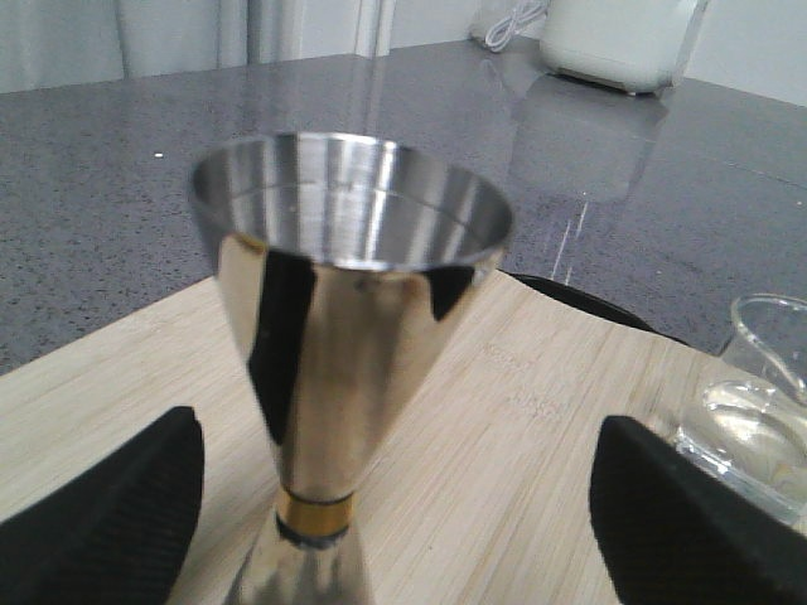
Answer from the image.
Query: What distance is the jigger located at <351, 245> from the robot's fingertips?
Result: ~41 mm.
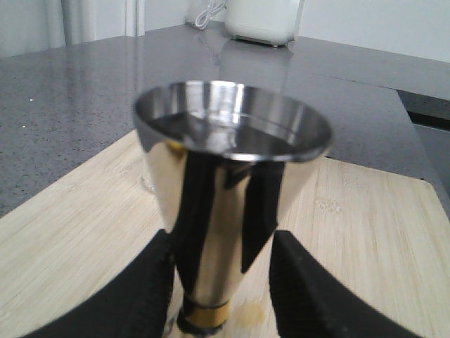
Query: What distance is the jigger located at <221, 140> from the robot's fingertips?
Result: ~41 mm.
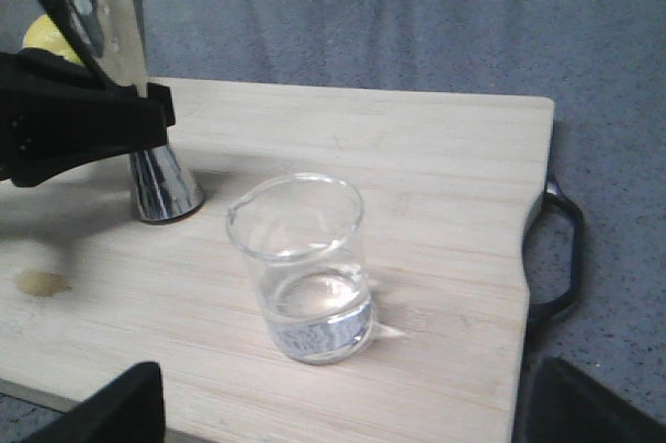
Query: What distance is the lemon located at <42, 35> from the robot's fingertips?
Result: ~383 mm.
